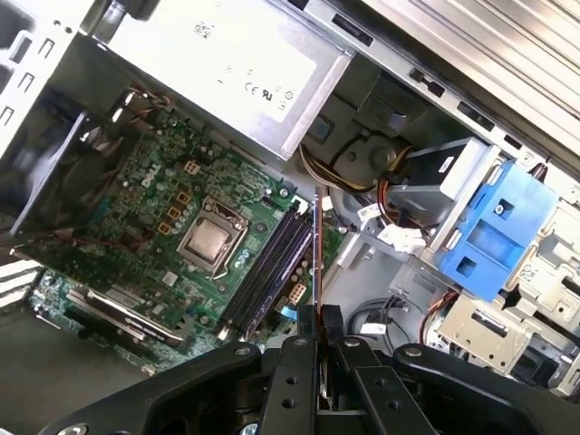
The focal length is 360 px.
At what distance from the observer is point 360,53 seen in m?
0.220

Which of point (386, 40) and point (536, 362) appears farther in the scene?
point (536, 362)

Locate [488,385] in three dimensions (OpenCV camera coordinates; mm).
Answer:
(51, 42, 91)

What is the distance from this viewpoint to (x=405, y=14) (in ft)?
0.677

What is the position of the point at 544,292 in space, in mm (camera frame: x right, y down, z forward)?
(170, 48, 237)

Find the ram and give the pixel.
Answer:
[318, 245]

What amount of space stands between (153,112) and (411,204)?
26.3cm

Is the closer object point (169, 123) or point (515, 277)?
point (515, 277)

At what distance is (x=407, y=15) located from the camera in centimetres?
20.7

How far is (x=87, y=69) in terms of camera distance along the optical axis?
0.754 ft

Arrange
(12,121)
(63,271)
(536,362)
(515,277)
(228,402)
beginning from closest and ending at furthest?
(228,402)
(12,121)
(515,277)
(536,362)
(63,271)

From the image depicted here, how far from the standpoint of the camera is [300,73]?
22.1cm

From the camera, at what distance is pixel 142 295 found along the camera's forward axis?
329 millimetres

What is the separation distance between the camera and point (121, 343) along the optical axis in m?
0.368

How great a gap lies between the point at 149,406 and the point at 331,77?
0.202 metres

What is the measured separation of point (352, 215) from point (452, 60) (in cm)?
19.9

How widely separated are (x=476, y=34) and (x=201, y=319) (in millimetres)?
336

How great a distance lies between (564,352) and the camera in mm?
242
